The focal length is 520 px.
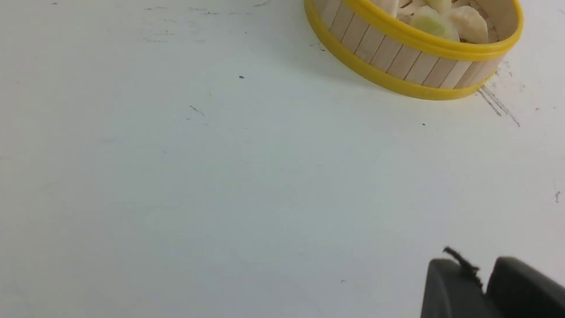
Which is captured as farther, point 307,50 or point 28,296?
point 307,50

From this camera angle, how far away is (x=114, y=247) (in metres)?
0.323

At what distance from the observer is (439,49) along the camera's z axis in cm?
47.5

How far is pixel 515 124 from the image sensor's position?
1.758ft

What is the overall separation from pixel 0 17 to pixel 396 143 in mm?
345

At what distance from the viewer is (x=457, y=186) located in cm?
45.1

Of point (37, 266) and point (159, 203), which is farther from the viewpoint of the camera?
point (159, 203)

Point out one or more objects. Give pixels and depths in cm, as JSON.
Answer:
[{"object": "steamer", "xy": [409, 62], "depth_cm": 48.7}]

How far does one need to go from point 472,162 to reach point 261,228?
0.223m

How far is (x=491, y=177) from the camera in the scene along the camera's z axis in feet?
1.549

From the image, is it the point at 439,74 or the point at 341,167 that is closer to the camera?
the point at 341,167

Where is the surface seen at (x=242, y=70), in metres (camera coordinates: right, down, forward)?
(-0.036, -0.079, 0.466)

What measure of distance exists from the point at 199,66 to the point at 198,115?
59mm

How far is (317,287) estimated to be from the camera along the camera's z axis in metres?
0.347

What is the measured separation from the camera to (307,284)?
34.6cm

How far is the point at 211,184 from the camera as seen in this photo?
1.231 feet

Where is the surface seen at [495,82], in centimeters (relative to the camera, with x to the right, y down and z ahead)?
(23.1, -8.3, 57.4)

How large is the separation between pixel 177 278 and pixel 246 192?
0.283ft
